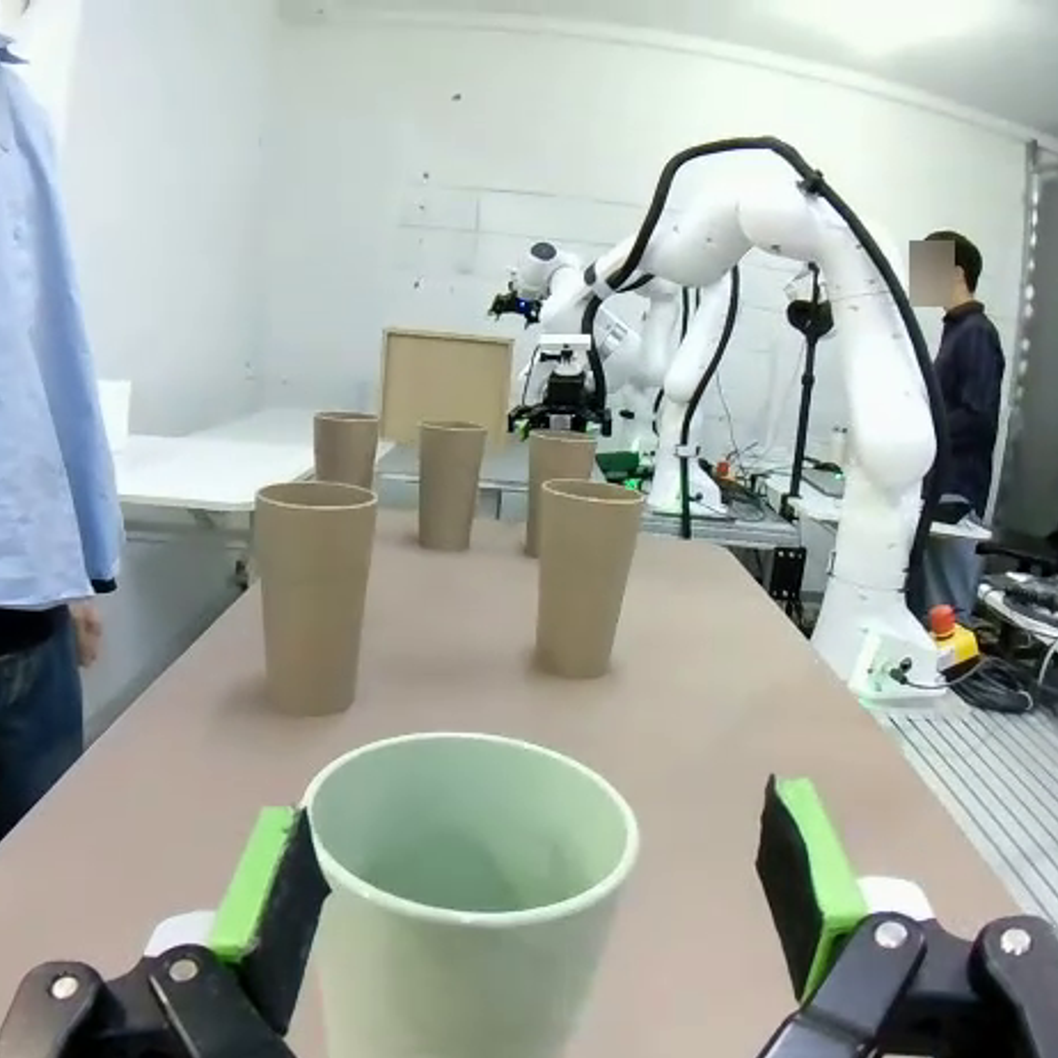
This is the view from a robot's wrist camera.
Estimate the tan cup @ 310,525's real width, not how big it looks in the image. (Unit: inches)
Roughly 2.9 inches.
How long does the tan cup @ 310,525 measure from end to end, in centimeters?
Looks like 17.5 centimeters.
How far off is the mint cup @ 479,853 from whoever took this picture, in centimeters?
Roughly 25.4 centimeters.
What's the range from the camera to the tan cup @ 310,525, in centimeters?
Depth: 54.4 centimeters.
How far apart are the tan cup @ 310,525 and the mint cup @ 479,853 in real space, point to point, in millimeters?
Around 330 millimeters.
